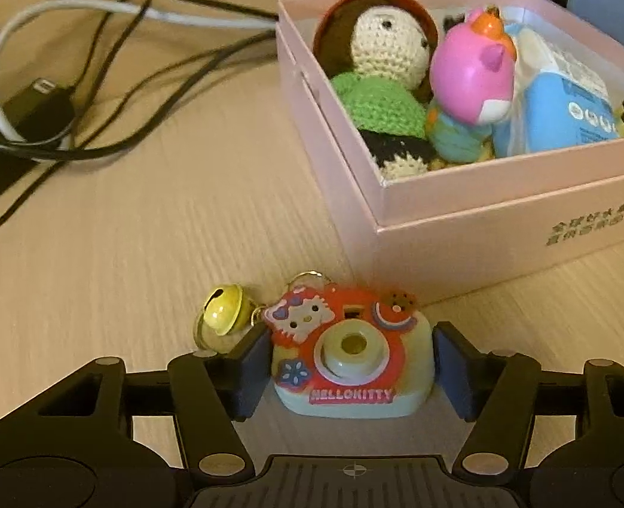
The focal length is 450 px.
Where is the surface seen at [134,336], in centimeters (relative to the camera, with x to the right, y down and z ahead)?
(-7.6, 3.5, 18.0)

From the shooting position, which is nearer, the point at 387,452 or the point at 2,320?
the point at 387,452

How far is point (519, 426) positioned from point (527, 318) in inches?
4.54

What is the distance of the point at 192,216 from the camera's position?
0.742 feet

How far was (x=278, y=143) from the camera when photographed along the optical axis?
0.263 meters

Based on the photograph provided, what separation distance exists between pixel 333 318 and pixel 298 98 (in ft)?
0.468

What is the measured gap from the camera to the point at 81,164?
0.878 feet

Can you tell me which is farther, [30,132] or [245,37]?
[245,37]

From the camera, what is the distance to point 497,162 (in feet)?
0.434

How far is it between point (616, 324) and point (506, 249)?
66 mm

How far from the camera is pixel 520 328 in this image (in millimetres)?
169

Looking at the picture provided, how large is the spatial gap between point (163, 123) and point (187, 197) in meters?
0.087

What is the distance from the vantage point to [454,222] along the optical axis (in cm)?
14.4

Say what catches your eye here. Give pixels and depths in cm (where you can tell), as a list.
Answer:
- black adapter [23,125]
- crochet doll [387,71]: 23.0 cm
- wooden table [112,251]: 21.4 cm
- open pink box [531,215]: 15.2 cm
- blue-and-white packet [560,100]: 16.9 cm
- pink squishy toy [471,77]: 16.2 cm

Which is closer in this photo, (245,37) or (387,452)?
(387,452)

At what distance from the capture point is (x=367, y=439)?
146mm

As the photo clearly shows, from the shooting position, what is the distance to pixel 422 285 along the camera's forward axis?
0.169 metres

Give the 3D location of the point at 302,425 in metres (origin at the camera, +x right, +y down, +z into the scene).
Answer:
(-0.004, 0.060, 0.152)
